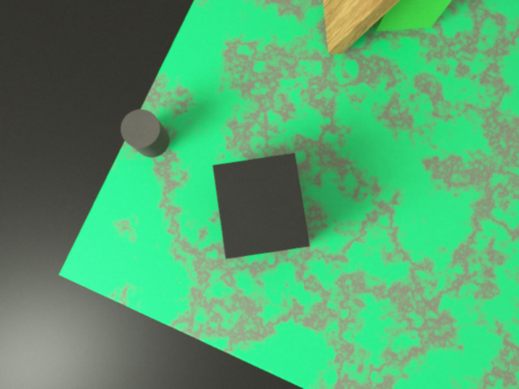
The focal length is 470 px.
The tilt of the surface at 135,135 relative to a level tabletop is 0 deg.
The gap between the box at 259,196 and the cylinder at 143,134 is 6.9 centimeters.
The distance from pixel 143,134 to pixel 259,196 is 14.1 centimeters.
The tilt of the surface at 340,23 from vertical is 17 deg.
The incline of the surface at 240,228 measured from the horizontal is 0 deg.
